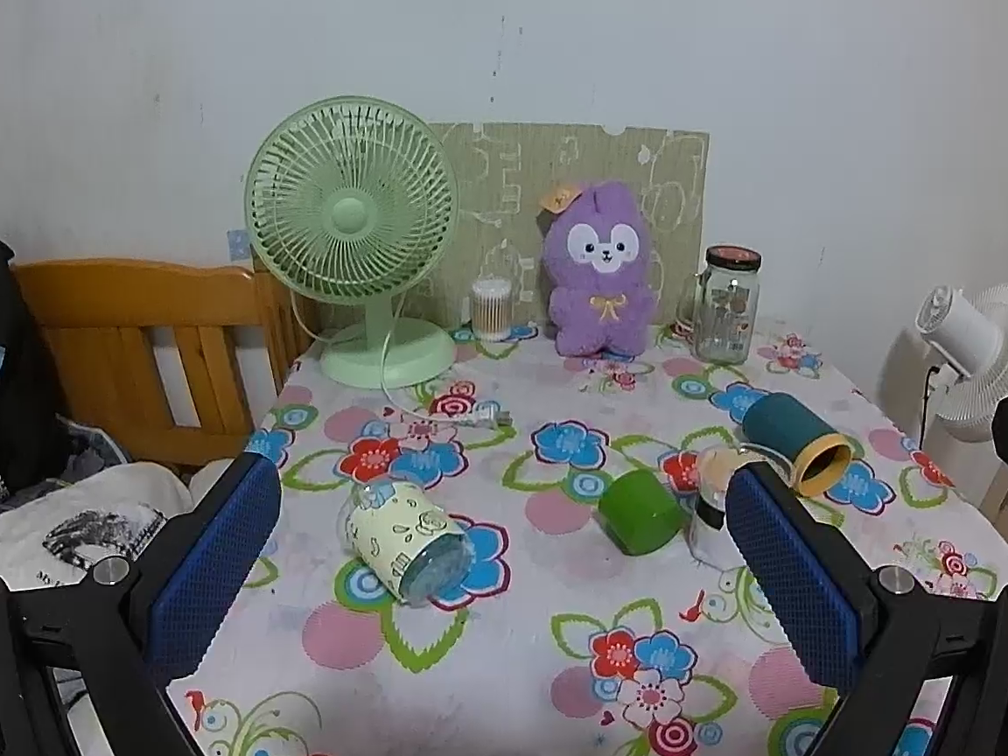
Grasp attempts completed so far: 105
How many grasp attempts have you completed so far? 105 grasp attempts
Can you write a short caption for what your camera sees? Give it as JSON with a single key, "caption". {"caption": "A tabletop with a fan, a plush toy, jars and cups in front of a robot gripper"}
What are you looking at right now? I'm looking at a cloth-covered table with a green fan, a purple plush toy, some jars and a few cups on it, with my gripper's two jaws in the foreground.
real length of the purple plush toy seen at (599, 278)? [cm] Roughly is fine. 22 cm
Across, is the purple plush toy seen at (599, 278) bigger than 8 cm? Reply YES or NO. YES
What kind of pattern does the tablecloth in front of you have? It has a colourful pattern of flowers, leaves and circles on a pale background.
